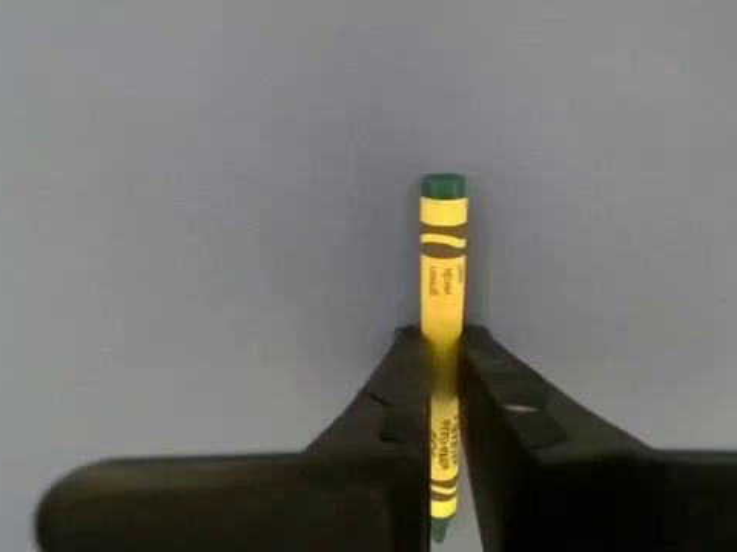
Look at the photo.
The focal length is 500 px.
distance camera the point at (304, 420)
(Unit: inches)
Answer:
~4 inches.
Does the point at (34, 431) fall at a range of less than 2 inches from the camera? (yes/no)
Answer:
No.
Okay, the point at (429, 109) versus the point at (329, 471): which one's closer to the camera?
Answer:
The point at (329, 471).
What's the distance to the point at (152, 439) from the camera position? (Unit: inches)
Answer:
~4 inches.
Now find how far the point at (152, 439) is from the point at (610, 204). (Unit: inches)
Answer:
~4 inches.
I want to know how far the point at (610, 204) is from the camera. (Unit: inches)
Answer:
~4 inches.
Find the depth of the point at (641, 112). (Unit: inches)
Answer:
~3 inches.
